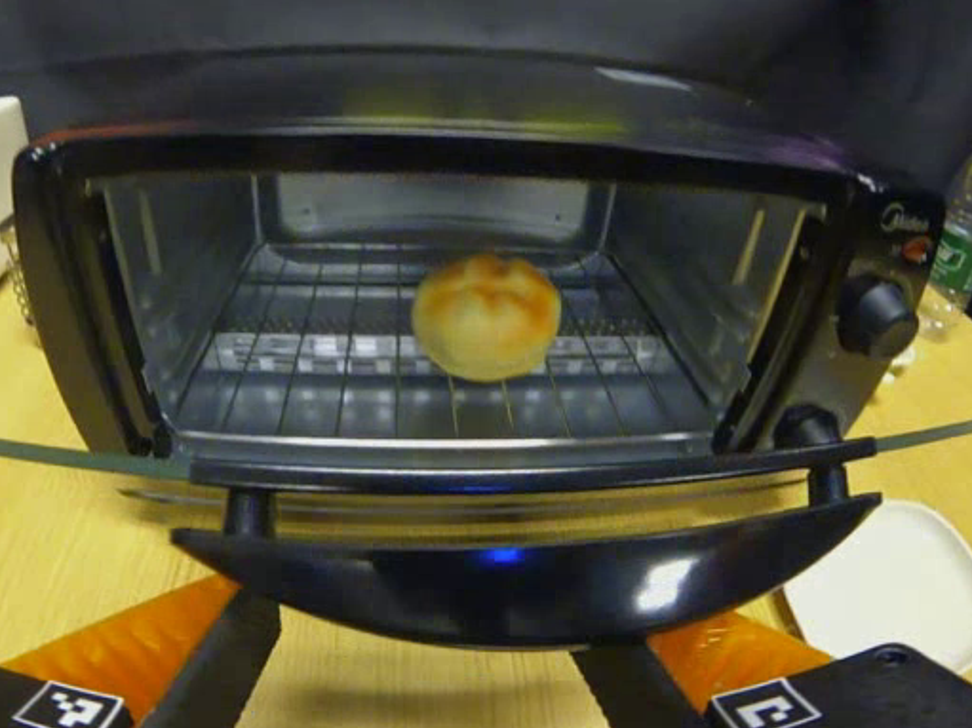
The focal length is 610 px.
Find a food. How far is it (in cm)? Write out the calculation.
Position in the image: (487, 303)
Opposite edges: (413, 305), (555, 330)
Size in the image = sqrt((555 - 413)^2 + (330 - 305)^2) = 144 px
True size ≈ 6.4 cm
Distance from the camera = focal length * true size / size in the image = 610 * 6.4 / 144 = 27.1 cm
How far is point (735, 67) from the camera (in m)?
0.572
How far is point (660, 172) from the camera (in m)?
0.160
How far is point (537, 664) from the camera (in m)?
0.193
